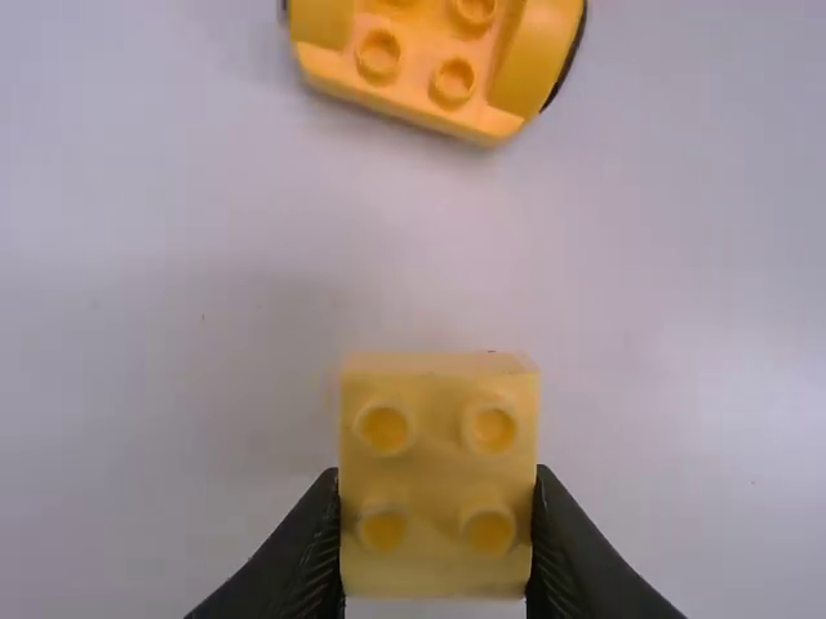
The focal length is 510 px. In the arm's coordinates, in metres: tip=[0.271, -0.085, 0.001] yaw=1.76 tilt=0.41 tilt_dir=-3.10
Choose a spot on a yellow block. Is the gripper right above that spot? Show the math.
Yellow block: at (438, 445)
Going straight down, the gripper lands at: (426, 497)
Offset right in the picture ≈ 0.001 m
Offset up in the picture ≈ 0.015 m
Picture right, in the arm's axes = (cos(yaw), sin(yaw)) = (cos(1.76), sin(1.76)) = (-0.188, 0.982)
Picture up, in the arm's axes = (-sin(yaw), cos(yaw)) = (-0.982, -0.188)
Move = offset right × picture right + offset up × picture up = 0.001 × (-0.188, 0.982) + 0.015 × (-0.982, -0.188) = (-0.015, -0.002) m
Target = tip + move = (0.271, -0.085) + (-0.015, -0.002) = (0.256, -0.087) m
Distance to move = √((-0.015)² + (-0.002)²) = 0.015 m
Lined up (within 0.02 m)? 0.015 < 0.02, so yes
